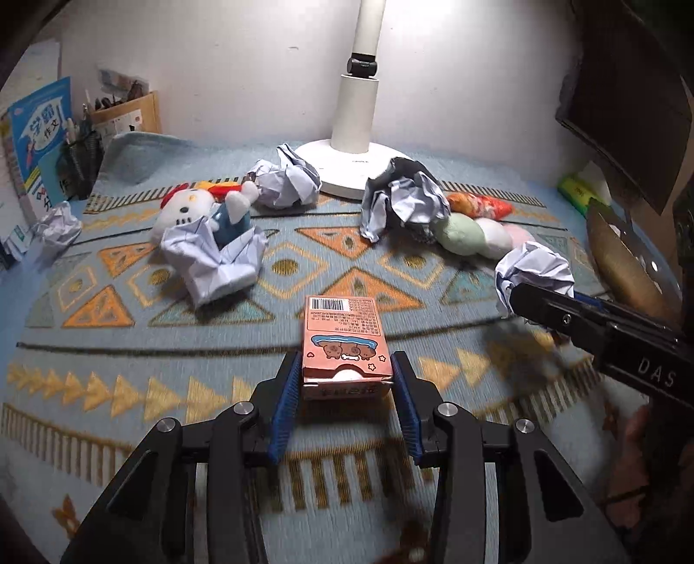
- Does the small pink carton @ (341, 334) lie beyond 0.07 m of the camera?
= yep
- Distance from camera to the patterned cloth @ (130, 391): does it exceed 0.071 m?
= yep
- Camera-to-cat plush @ (187, 213) range in metres?
= 0.160
- the depth at point (203, 111) in metres?
= 0.268
- Distance between the cat plush @ (187, 213) and the patterned cloth @ (130, 391) please
Answer in metres.
= 0.124
- How distant is point (367, 391) from the small pink carton @ (341, 334) in metres?
= 0.030
- the depth at point (368, 481) in metres?
= 0.101
